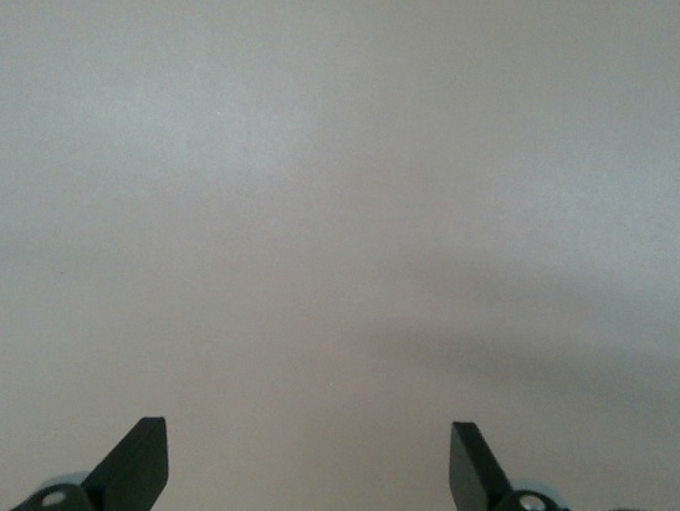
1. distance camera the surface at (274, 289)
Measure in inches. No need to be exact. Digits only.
23
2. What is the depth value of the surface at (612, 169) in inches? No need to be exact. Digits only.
22
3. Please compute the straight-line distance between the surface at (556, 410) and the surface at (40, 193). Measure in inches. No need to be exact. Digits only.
27
